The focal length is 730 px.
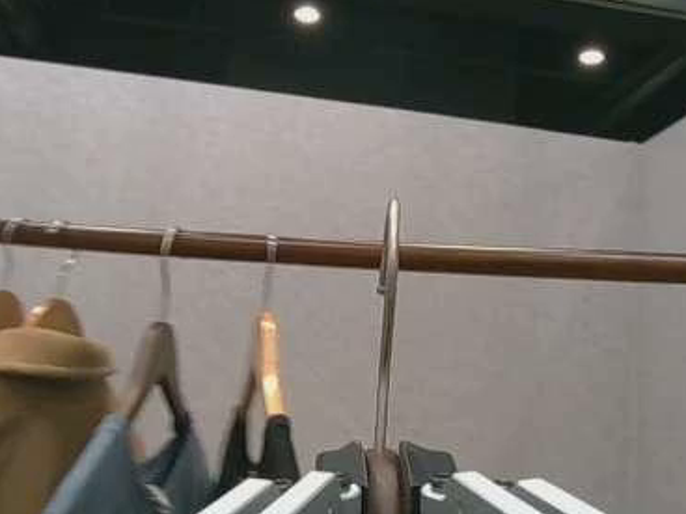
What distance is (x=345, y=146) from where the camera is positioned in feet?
7.699

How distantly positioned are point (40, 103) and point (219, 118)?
1.790 ft

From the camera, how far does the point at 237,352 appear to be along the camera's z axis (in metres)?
2.182

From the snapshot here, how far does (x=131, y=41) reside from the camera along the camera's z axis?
5.745 meters

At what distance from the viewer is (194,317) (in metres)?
2.205

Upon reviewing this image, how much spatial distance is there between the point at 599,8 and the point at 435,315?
3.195 meters

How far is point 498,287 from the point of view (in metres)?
2.316

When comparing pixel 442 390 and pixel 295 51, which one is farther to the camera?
pixel 295 51

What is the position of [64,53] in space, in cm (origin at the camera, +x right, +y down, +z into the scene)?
(-210.1, -153.7, 557.8)

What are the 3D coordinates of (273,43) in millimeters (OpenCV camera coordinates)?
(-545, -1665, 5797)

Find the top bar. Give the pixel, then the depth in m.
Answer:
(502, 257), 0.574 m

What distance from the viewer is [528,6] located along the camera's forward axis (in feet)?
15.522

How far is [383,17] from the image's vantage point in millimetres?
5745

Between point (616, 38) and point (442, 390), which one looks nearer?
point (442, 390)

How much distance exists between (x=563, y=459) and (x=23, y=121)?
77.59 inches

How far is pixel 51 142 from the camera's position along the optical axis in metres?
2.248

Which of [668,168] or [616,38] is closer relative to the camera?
[668,168]

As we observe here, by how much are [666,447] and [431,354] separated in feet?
2.363
